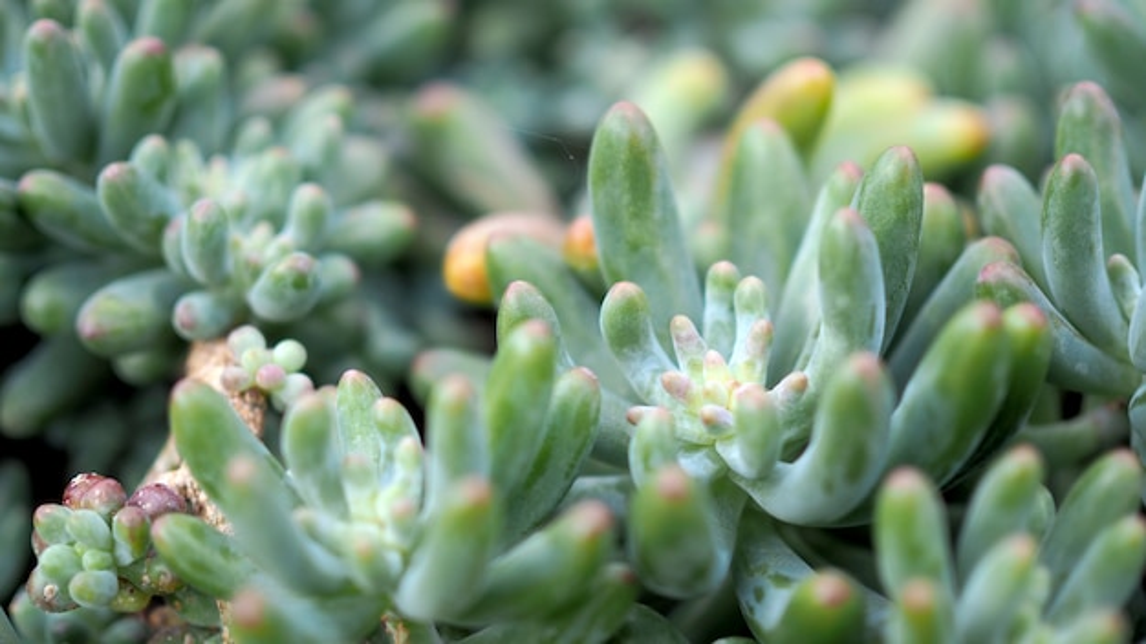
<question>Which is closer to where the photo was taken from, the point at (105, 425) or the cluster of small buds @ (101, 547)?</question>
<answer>The cluster of small buds @ (101, 547).</answer>
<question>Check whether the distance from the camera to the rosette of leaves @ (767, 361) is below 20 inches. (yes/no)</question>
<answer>Yes.</answer>
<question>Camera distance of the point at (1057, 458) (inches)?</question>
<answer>Approximately 7.8 inches.</answer>
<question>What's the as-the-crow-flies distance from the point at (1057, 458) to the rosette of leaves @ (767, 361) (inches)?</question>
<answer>Approximately 1.3 inches.</answer>
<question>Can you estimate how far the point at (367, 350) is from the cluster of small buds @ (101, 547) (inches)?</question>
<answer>Approximately 2.2 inches.</answer>
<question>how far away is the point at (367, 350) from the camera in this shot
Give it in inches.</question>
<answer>Approximately 9.0 inches.</answer>
